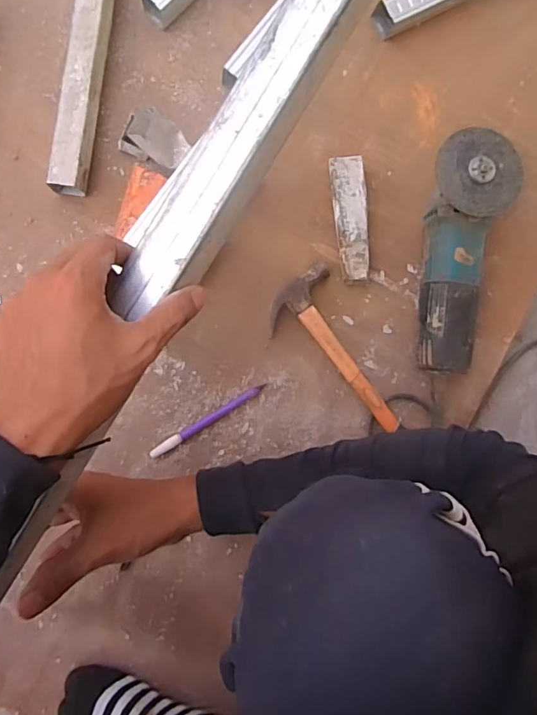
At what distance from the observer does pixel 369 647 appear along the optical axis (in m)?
0.195

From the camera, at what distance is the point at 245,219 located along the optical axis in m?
0.587

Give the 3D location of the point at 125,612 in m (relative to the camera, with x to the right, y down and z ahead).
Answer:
(-0.158, 0.276, 0.573)

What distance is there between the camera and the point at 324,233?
611 millimetres

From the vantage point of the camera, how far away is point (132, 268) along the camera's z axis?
0.312 metres

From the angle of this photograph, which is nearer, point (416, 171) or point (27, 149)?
point (27, 149)

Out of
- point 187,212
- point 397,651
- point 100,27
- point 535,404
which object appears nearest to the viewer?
point 397,651

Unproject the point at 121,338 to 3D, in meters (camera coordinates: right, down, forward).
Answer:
(-0.081, -0.011, 0.273)

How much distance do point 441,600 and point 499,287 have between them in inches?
20.48

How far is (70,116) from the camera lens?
1.740 feet

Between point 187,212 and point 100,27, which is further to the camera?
point 100,27

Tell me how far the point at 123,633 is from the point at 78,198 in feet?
1.614

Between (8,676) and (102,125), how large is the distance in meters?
0.619

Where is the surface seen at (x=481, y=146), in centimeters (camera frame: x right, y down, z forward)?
(23.4, -23.4, 54.7)

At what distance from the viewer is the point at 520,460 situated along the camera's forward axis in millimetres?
330

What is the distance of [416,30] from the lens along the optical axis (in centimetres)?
62.8

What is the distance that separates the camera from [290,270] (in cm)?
60.4

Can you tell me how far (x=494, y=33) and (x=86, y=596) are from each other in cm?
85.7

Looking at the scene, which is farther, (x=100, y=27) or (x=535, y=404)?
(x=535, y=404)

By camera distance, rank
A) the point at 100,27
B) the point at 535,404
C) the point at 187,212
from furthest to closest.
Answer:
the point at 535,404, the point at 100,27, the point at 187,212

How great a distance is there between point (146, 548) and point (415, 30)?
67.8cm

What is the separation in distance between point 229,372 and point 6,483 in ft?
1.210

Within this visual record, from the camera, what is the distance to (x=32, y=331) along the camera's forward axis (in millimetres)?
266
